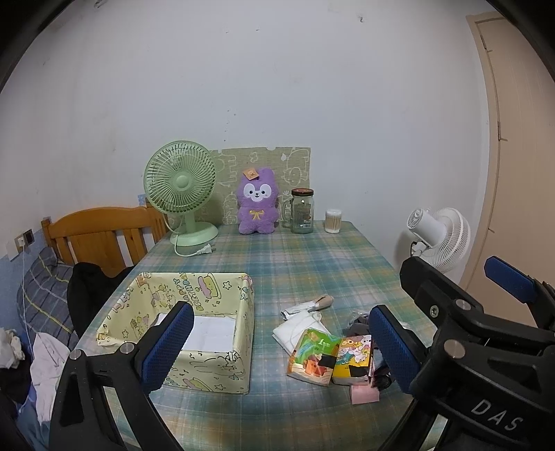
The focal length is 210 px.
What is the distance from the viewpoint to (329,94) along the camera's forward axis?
620mm

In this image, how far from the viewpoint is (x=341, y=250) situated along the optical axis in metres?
0.594

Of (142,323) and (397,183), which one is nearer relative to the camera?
(142,323)

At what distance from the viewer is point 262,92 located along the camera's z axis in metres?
0.606

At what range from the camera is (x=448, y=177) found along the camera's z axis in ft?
2.519

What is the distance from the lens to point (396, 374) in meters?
0.069

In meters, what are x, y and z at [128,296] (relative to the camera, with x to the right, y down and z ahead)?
(-0.236, 0.084, 0.265)

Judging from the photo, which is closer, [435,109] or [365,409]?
[365,409]

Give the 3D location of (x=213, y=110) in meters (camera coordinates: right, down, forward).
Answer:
(-0.231, -0.464, 0.619)

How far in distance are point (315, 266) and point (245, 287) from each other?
26.7 centimetres

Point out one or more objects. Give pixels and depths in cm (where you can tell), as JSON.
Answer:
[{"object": "cotton-swab tub", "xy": [333, 221], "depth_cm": 69.6}, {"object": "wooden headboard", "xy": [104, 232], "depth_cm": 73.8}, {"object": "green fan", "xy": [180, 194], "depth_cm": 53.3}, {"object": "purple plush", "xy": [257, 201], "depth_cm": 67.8}, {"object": "yellow patterned fabric box", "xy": [222, 302], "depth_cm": 33.2}, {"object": "glass jar", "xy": [302, 215]}]

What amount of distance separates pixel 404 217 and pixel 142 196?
112.8 centimetres

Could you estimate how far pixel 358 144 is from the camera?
2.314 ft

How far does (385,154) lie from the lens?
0.723 metres

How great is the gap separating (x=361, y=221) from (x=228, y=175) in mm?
559

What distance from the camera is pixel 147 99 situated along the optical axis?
557 millimetres

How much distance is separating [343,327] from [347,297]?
0.087 metres

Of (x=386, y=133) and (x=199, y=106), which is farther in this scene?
(x=386, y=133)
